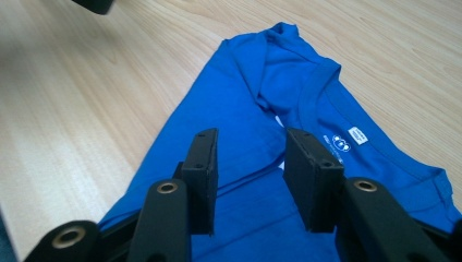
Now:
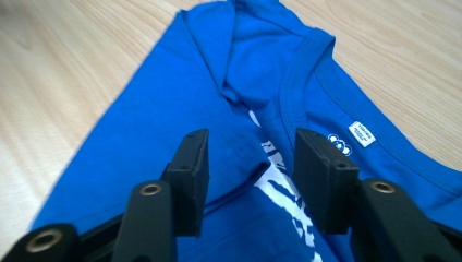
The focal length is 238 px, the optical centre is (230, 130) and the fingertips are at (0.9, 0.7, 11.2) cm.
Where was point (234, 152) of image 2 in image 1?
[265, 142]
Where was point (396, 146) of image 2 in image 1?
[382, 146]
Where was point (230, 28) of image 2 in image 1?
[262, 55]
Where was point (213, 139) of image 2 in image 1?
[249, 133]
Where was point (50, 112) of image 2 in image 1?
[133, 109]
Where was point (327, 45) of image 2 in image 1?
[335, 71]
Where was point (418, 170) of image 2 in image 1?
[398, 163]
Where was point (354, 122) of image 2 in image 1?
[352, 127]
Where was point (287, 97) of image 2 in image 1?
[303, 107]
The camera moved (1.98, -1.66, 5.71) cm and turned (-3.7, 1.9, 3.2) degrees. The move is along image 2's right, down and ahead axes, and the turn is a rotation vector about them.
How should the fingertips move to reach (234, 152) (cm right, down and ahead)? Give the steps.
Match in image 1: (265, 142)
Lens distortion: small
With the camera's turn undone = (265, 142) rotated by (3.7, -1.9, -3.2) degrees = (257, 125)
Disparity in y = 125 − 152 = -27 px
Pixels from centre = 125 − 130 = -5 px
Depth = (focal length × move down − pixels from centre × move ahead) / disparity = (238 × (-1.66) − (-5) × 5.71) / (-27) = (-395.08 − (-28.55)) / (-27) = -366.53 / (-27) = 13.6 cm
Right of the camera = (x − centre x) × depth / focal length = (234 − 230) × 13.6 / 238 = 0.2 cm
Down from the camera = (y − centre y) × depth / focal length = (152 − 130) × 13.6 / 238 = 1.3 cm
Offset = (right, down, depth) − fingertips = (0.2, 1.3, 13.6) − (0.9, 0.7, 11.2) = (-0.7, 0.6, 2.4) cm
Would the fingertips close on that exact spot? no
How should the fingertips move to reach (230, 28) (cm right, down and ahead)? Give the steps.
Match in image 1: (262, 55)
Lens distortion: small
With the camera's turn undone = (262, 55) rotated by (3.7, -1.9, -3.2) degrees = (250, 37)
Disparity in x = 250 − 230 = 20 px
Pixels from centre = 250 − 230 = 20 px
Depth = (focal length × move right − pixels from centre × move ahead) / disparity = (238 × 1.98 − 20 × 5.71) / 20 = (471.24 − 114.2) / 20 = 357.04 / 20 = 17.9 cm
Right of the camera = (x − centre x) × depth / focal length = (230 − 230) × 17.9 / 238 = 0.0 cm
Down from the camera = (y − centre y) × depth / focal length = (28 − 130) × 17.9 / 238 = -7.7 cm
Offset = (right, down, depth) − fingertips = (0.0, -7.7, 17.9) − (0.9, 0.7, 11.2) = (-0.9, -8.4, 6.7) cm
Would the fingertips close on that exact spot? no
